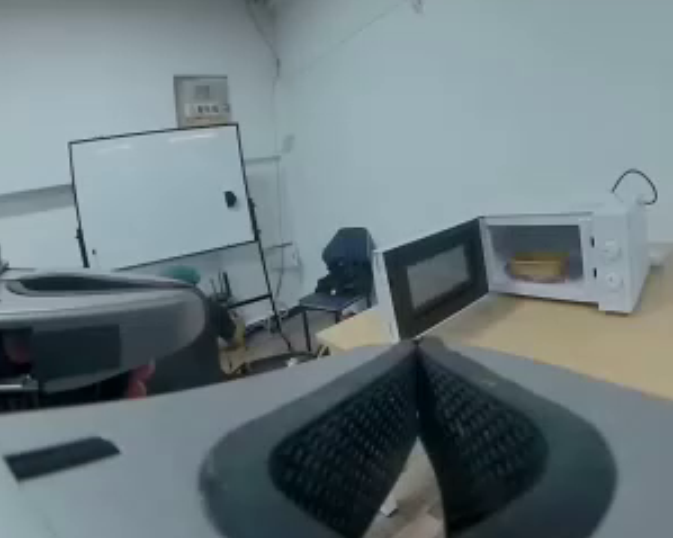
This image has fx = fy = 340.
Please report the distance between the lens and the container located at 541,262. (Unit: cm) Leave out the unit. 80
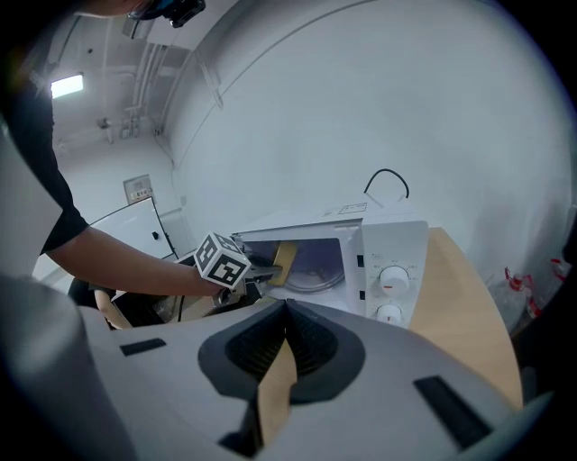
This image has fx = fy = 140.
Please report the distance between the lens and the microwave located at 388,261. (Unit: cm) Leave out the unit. 14
